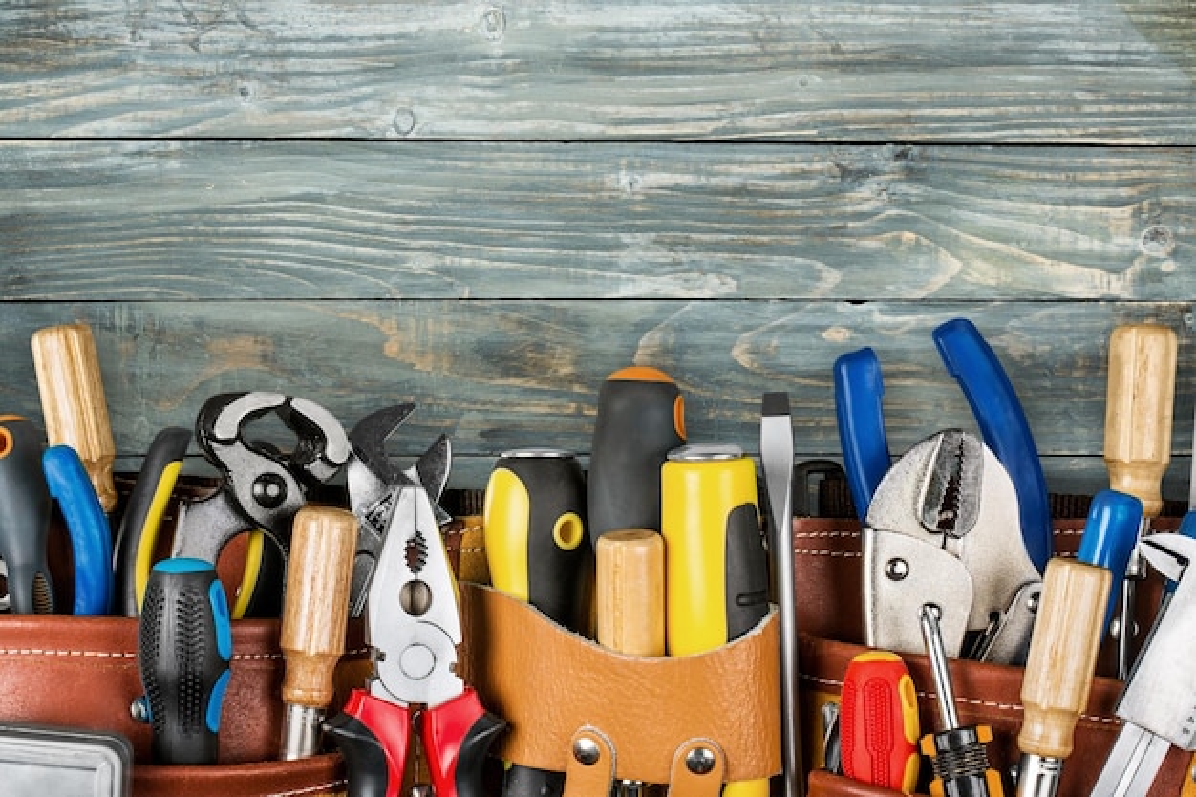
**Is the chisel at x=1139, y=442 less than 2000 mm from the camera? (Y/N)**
Y

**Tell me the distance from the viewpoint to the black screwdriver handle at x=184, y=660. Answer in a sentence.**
The depth of the black screwdriver handle at x=184, y=660 is 1039 mm.

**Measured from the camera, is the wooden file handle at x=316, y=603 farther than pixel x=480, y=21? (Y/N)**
N

